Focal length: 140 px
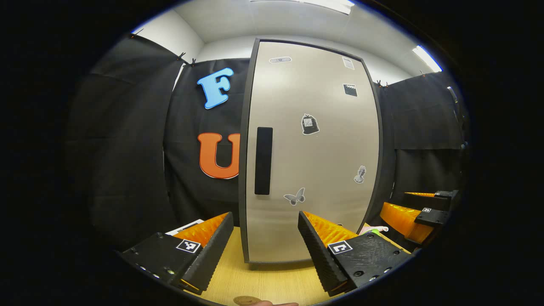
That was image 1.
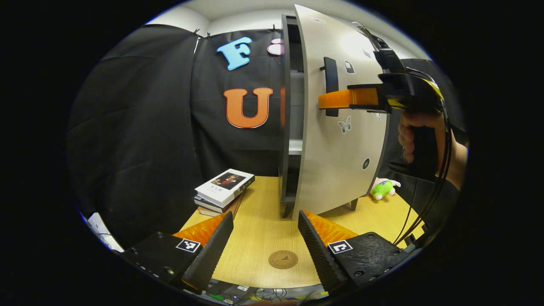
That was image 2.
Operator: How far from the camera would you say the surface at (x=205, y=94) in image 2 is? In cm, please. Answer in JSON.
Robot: {"value_cm": 71.3}
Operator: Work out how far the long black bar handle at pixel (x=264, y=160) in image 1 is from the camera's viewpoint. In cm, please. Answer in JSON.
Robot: {"value_cm": 27.3}
